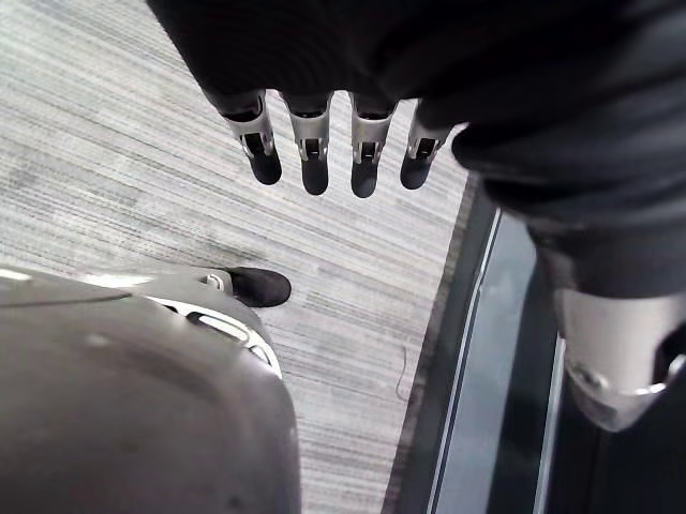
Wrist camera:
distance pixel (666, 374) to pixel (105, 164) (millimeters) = 676
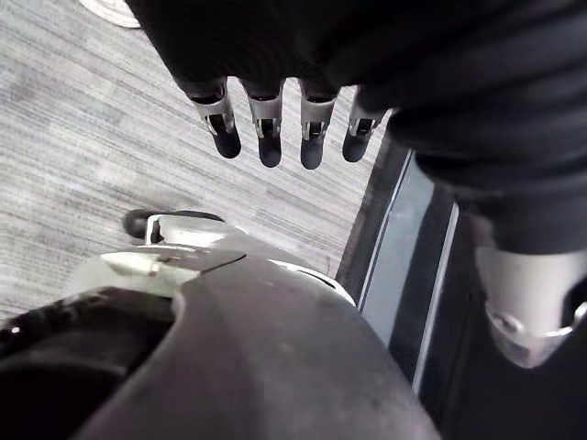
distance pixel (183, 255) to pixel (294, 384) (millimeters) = 107
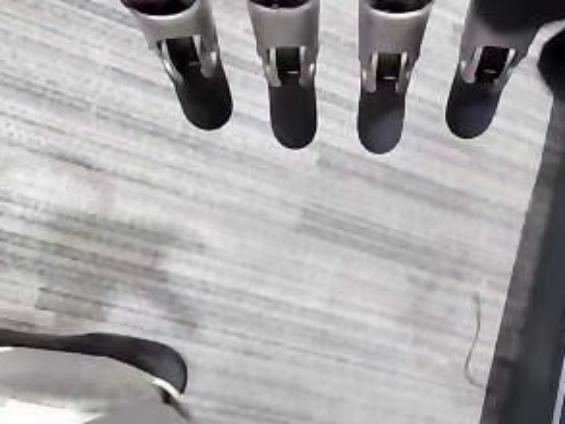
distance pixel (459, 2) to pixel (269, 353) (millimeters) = 445
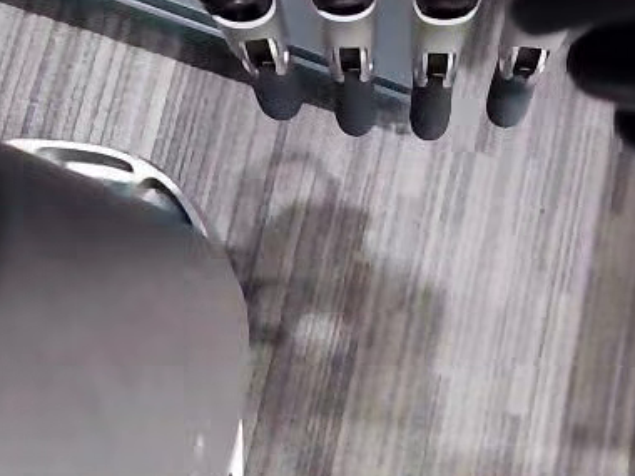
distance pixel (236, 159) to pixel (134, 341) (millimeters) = 462
